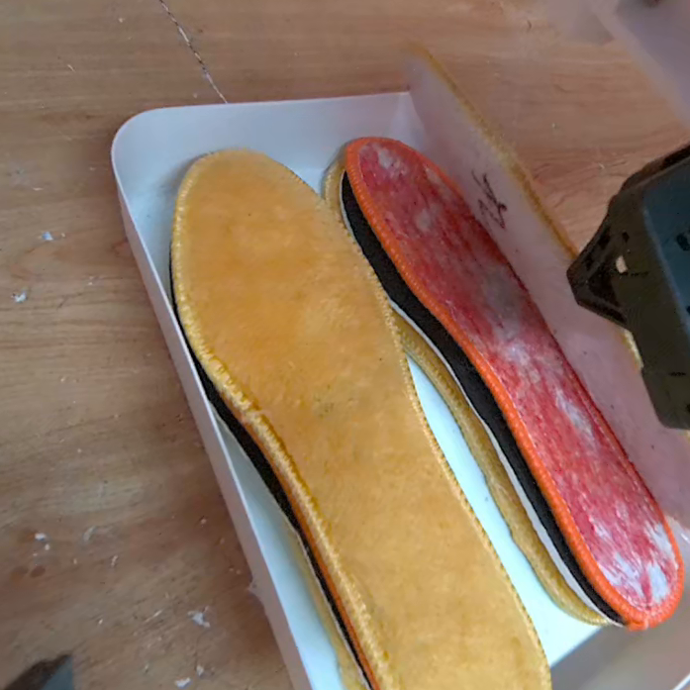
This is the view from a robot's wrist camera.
**Question:** The mottled red insole at pixel (x=510, y=366) from the amber-yellow insole at pixel (x=344, y=439), distance? I need it in cm. No need to be exact. Leave out the unit.
**Answer:** 9

**Question:** How do the amber-yellow insole at pixel (x=344, y=439) and the mottled red insole at pixel (x=510, y=366) compare, which is closer to the camera?
**Answer:** amber-yellow insole

**Question:** Report the longest visible dimension of the mottled red insole at pixel (x=510, y=366). I need it in cm. No need to be exact. Leave out the unit.
**Answer:** 24

